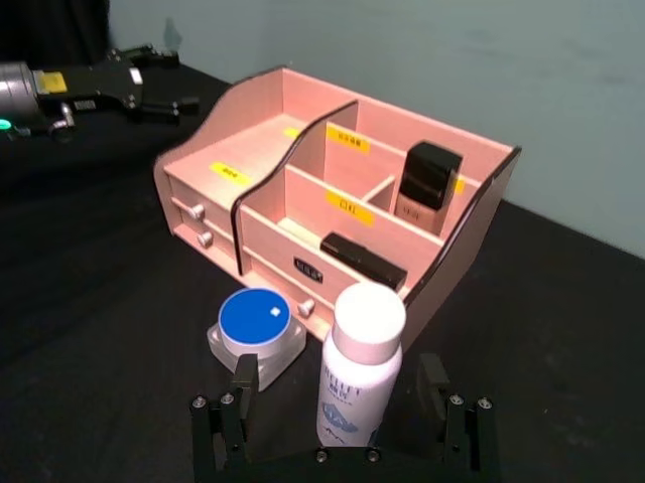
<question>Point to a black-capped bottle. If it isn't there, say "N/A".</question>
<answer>column 428, row 181</answer>
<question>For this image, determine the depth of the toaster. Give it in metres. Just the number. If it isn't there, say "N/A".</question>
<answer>N/A</answer>
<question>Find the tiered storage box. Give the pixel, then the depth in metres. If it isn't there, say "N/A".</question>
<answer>column 252, row 151, 0.418 meters</answer>
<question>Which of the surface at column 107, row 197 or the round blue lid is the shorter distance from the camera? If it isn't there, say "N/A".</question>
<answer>round blue lid</answer>
